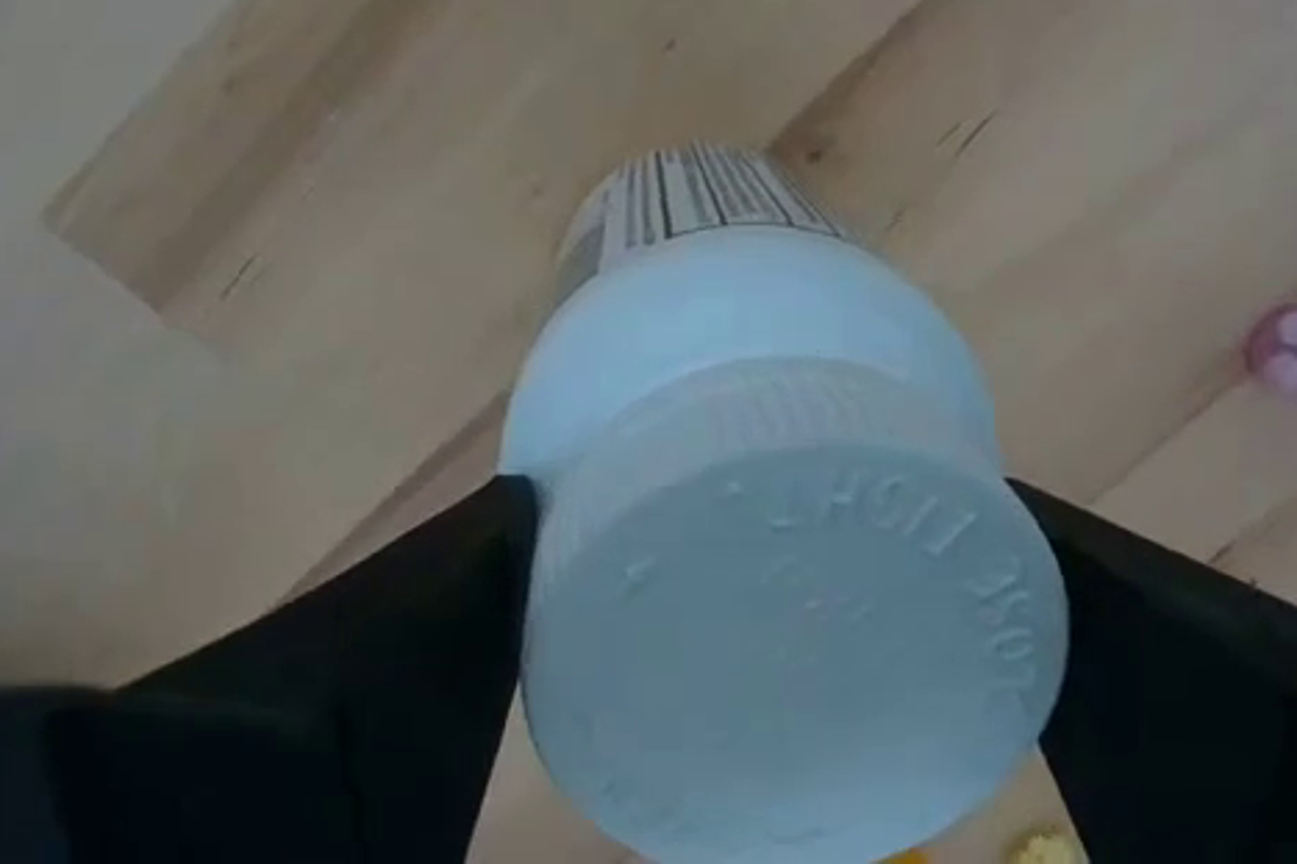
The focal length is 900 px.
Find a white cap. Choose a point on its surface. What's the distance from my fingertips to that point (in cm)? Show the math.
Where the fingertips would meet: pixel (772, 530), depth ≈ 11.0 cm
White cap: pixel (798, 643), depth ≈ 8.0 cm
Ahead = object depth − fingertip depth = 8.0 − 11.0 = -3.0 cm
Right of the fingertips ≈ 0.0 cm
Down from the fingertips ≈ 0.5 cm
Total distance = √(ahead² + right² + down²) = √((-3.0)² + 0.0² + 0.5²) = 3.0 cm
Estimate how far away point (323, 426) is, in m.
0.205
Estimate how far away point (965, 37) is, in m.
0.194
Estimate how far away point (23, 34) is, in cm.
16.6
